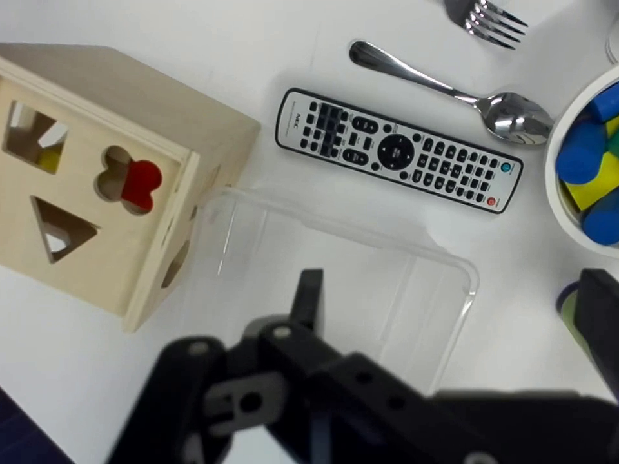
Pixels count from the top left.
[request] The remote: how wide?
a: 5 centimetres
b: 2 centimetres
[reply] a: 5 centimetres
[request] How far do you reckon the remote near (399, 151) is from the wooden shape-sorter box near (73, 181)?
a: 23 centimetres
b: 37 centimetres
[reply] a: 23 centimetres
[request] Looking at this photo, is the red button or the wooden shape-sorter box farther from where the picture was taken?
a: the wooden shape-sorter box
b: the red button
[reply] b: the red button
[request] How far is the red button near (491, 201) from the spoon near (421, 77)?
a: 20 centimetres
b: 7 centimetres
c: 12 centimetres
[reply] c: 12 centimetres
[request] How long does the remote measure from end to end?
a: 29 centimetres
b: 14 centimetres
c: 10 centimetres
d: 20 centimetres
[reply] d: 20 centimetres
